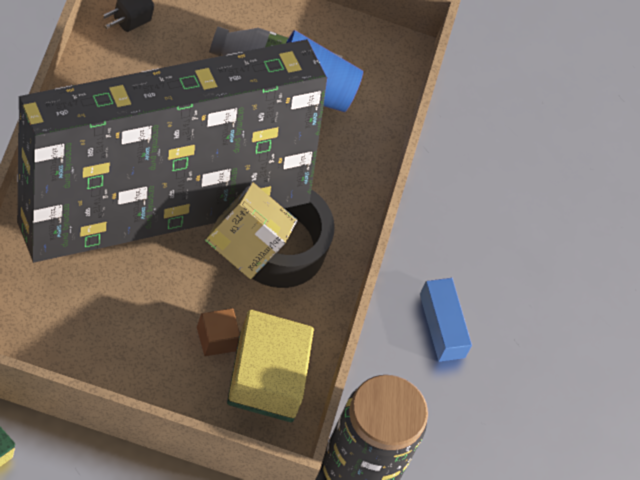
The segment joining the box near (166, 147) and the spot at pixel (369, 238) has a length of 30 centimeters.
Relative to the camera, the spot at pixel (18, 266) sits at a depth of 259 centimeters.
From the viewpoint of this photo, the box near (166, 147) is 248 centimeters away.
